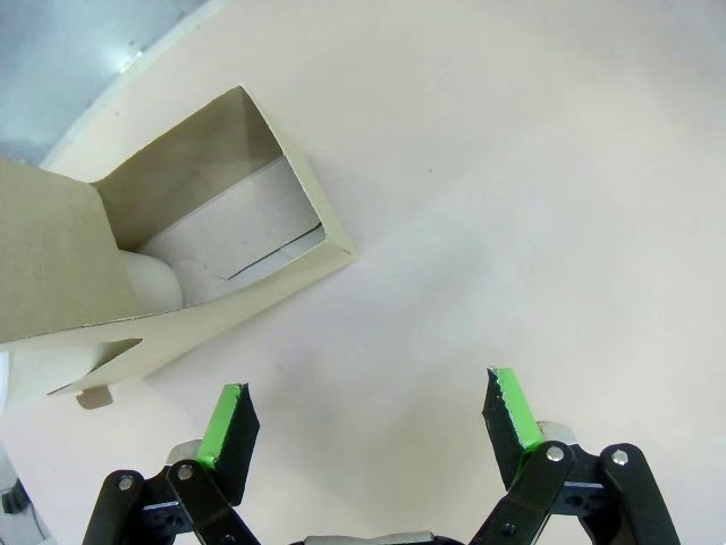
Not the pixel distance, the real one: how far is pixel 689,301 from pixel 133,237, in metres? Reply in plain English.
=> The 3D distance between pixel 689,301 and pixel 133,237 comes to 0.371 m.
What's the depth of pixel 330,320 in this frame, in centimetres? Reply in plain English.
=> From where the picture was taken, pixel 330,320 is about 24.3 cm away.
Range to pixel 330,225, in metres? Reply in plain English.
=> In this image, the depth of pixel 330,225 is roughly 0.198 m.
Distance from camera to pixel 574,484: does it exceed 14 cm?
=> No
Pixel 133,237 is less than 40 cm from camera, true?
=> Yes
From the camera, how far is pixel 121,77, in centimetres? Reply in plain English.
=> Along the camera's viewing axis, pixel 121,77 is 28.4 cm out.
